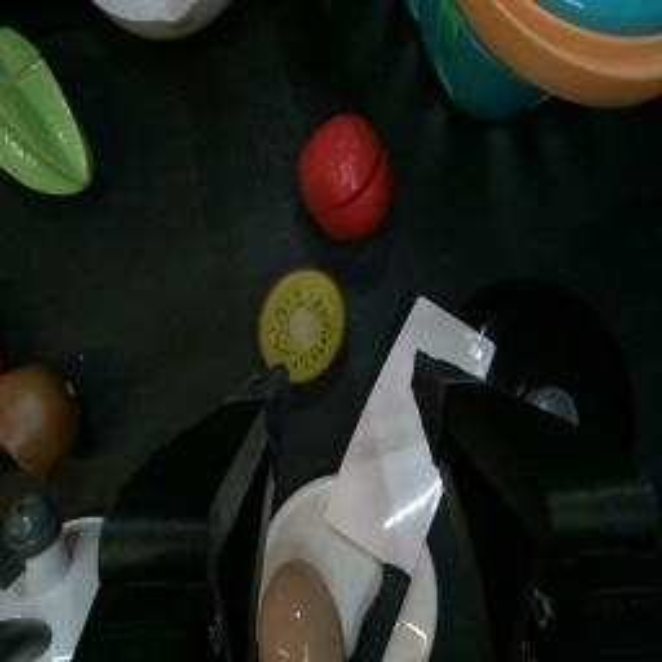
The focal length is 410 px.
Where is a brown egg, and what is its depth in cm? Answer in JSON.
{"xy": [301, 621], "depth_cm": 21.3}
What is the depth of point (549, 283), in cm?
27.1
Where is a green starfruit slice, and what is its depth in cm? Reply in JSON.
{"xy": [47, 117], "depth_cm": 25.3}
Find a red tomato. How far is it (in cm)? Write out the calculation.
Pixel: (345, 171)
Edge pixels: (298, 177), (391, 177)
Span in pixels = 391 − 298 = 93 px
Actual span ≈ 5.7 cm
Depth = focal length × actual span / span in pixels = 410 × 5.7 / 93 = 25.1 cm
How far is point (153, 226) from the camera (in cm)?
28.2
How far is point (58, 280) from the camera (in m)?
0.281
